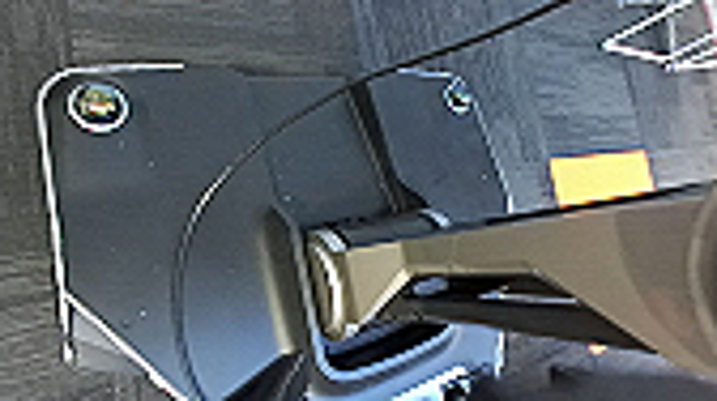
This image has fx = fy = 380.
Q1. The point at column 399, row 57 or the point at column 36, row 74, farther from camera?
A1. point at column 399, row 57

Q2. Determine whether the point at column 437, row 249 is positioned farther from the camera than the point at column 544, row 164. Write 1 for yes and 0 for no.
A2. 0

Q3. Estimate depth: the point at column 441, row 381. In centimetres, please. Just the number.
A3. 51.9

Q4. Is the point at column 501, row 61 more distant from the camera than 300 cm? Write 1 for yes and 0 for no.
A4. 0

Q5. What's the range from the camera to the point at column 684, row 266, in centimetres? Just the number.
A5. 15.9

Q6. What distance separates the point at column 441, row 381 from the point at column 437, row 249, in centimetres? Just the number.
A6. 30.6

